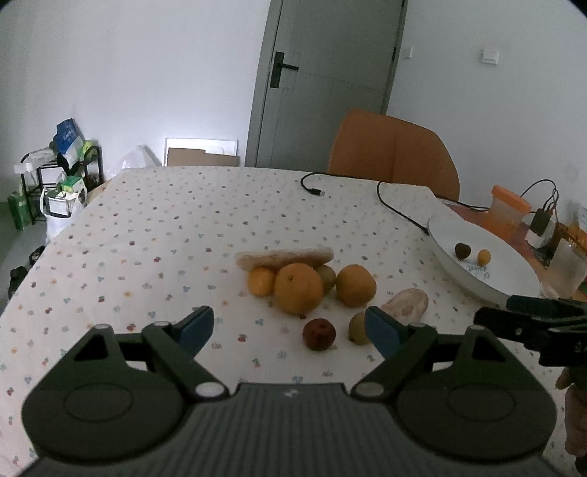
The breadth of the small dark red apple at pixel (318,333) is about 0.025 meters.
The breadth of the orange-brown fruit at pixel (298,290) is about 0.040 meters.
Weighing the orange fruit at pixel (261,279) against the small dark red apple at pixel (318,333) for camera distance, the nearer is the small dark red apple.
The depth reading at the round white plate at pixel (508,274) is 0.324 meters.
